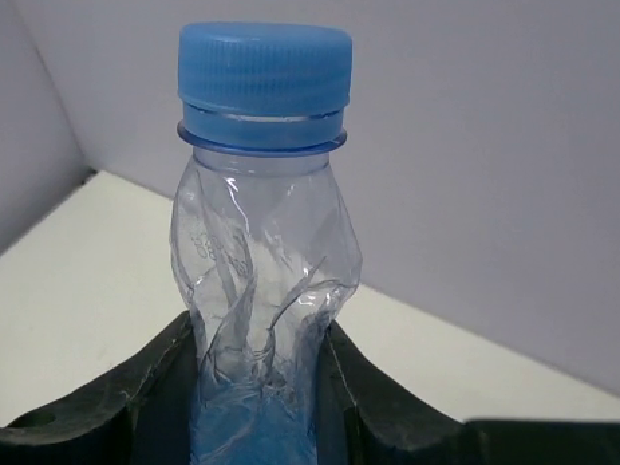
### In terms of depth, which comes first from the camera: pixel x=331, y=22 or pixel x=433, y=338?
pixel x=331, y=22

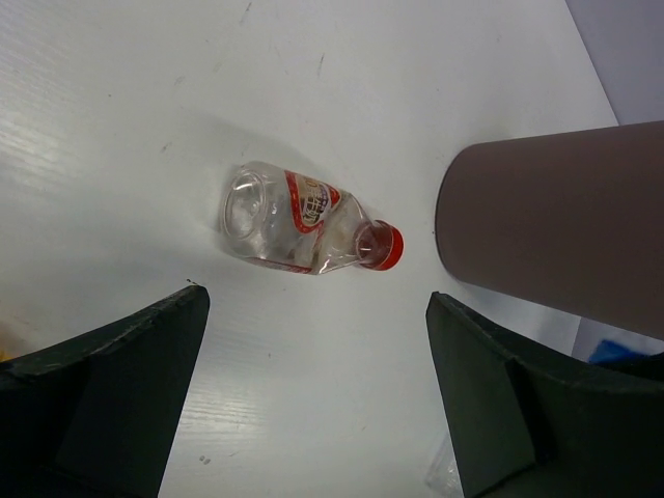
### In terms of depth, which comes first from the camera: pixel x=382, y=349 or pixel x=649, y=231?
pixel x=649, y=231

